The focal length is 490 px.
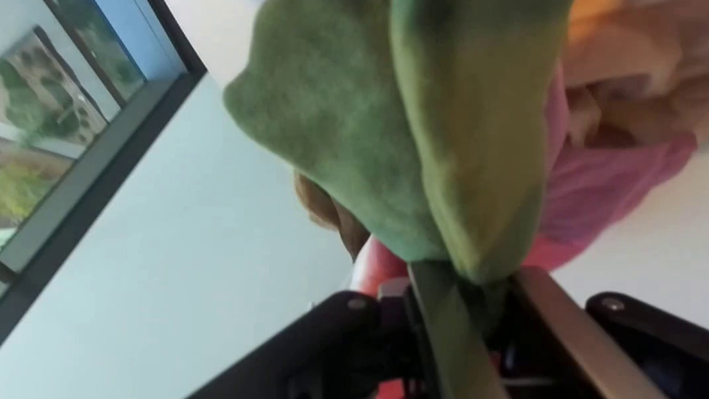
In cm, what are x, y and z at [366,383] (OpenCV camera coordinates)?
(0.3, 4.5, 11.9)

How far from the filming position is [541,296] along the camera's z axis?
0.117 meters

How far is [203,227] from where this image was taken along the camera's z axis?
1.034 meters

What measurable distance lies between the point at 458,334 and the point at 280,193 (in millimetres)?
955

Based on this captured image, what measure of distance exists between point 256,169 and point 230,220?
14.0 centimetres

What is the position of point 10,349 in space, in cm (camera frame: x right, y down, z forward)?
(-68.0, 29.7, 97.8)

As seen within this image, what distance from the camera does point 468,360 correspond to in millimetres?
90

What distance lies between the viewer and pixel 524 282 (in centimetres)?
13.0

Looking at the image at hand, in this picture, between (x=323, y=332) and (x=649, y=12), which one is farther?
(x=649, y=12)

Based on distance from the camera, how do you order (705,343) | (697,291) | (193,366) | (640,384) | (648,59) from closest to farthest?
(640,384), (705,343), (648,59), (697,291), (193,366)

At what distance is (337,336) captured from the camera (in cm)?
10.5

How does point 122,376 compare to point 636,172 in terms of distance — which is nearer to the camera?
point 636,172

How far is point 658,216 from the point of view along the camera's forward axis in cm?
37.3

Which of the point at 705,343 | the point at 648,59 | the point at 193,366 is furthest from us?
the point at 193,366

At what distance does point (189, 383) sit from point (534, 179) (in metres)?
0.848

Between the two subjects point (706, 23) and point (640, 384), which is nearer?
point (640, 384)

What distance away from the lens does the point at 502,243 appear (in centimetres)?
11.8

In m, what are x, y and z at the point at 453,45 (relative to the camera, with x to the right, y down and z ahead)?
(0.021, -0.032, 0.101)

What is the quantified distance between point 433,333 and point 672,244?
0.377 metres

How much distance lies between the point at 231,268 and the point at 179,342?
6.29 inches

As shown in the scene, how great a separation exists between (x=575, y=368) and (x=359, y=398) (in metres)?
0.052

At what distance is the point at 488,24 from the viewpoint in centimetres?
10.1

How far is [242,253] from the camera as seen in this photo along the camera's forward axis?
3.169ft
